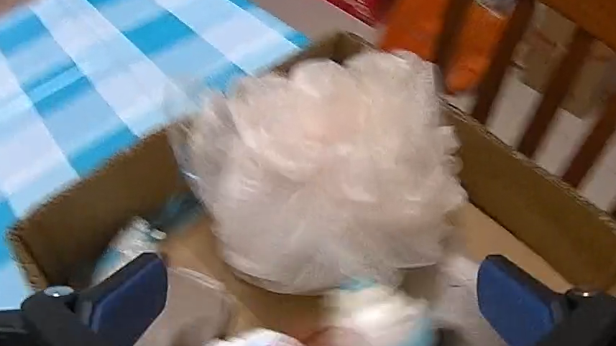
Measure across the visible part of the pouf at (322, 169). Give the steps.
True size ≈ 10.6 cm
Endpoints: (294, 65), (352, 279)
Size in the image = sqrt((352 - 294)^2 + (279 - 65)^2) = 222 px
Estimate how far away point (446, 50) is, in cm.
71.3
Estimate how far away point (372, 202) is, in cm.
22.2
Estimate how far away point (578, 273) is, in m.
0.293
